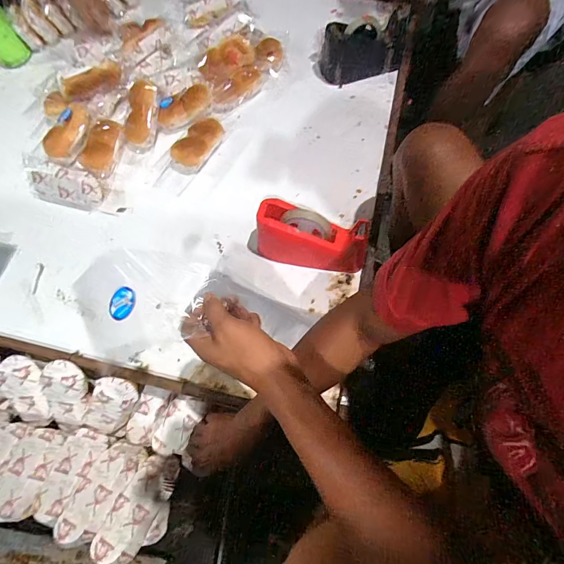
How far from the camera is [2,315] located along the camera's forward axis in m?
0.645

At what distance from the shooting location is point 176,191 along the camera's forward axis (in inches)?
30.06

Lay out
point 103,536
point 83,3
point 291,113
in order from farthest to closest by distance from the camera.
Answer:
point 83,3 → point 291,113 → point 103,536

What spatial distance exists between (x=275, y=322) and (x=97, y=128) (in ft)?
2.069

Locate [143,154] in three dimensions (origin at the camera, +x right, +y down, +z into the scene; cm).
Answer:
(-32.2, -29.5, 79.7)

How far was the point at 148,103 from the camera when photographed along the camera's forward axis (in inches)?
31.36

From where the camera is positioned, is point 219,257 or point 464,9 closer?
point 219,257

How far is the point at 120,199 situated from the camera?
0.755 metres

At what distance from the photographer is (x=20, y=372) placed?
57.5cm

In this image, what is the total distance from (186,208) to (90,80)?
0.382 meters

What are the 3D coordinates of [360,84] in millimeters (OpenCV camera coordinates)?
(207, -516, 893)

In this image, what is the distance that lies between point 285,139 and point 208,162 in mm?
205

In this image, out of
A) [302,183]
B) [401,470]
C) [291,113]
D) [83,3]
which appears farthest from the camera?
[83,3]

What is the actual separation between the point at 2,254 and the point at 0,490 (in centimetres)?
44.9

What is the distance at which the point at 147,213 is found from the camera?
74.3 cm

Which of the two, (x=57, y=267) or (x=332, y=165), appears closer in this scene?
(x=57, y=267)

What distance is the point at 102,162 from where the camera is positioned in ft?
2.549

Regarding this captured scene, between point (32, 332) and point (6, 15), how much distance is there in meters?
0.988

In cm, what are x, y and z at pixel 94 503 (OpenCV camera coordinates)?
(-30.0, 35.5, 52.5)

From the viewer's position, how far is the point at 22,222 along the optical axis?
2.471ft

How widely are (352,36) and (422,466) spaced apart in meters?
0.967

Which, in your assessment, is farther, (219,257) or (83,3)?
(83,3)

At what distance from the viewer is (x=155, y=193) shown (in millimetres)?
761
